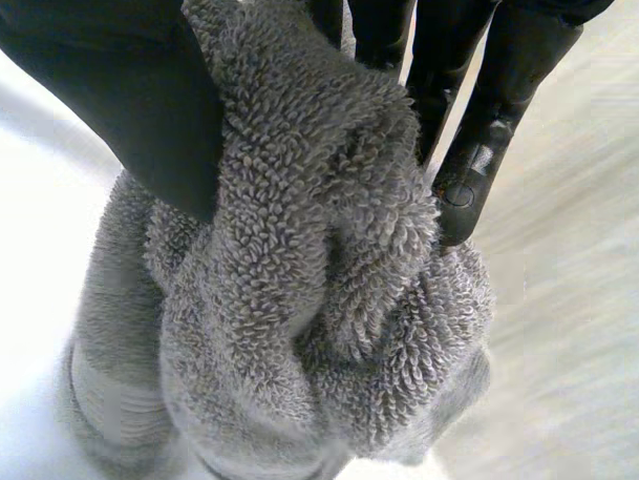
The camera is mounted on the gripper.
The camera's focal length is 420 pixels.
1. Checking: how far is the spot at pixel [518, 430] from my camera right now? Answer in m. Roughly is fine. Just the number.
0.54
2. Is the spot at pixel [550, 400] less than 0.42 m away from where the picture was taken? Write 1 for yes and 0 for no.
0
